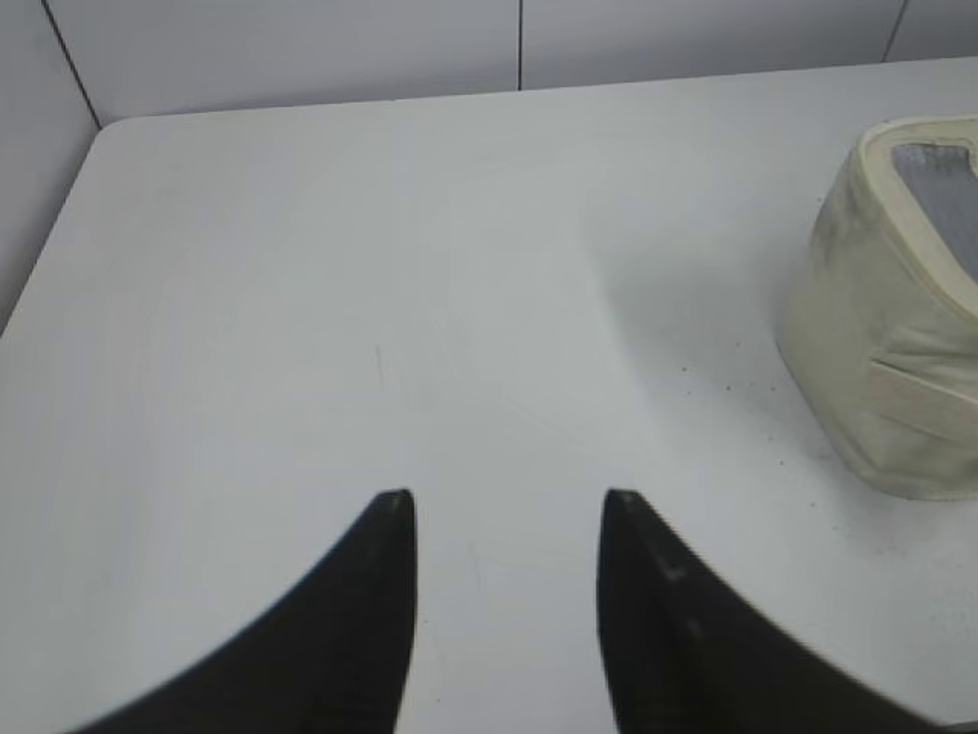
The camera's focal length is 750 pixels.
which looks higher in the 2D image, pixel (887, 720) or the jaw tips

The jaw tips are higher in the 2D image.

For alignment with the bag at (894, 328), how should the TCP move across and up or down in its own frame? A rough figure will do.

The gripper should go 18 cm right and 4 cm down.

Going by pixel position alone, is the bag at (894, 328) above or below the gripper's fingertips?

In the frame, the bag at (894, 328) is above the gripper's fingertips.

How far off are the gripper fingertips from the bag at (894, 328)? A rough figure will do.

Something like 28 cm.

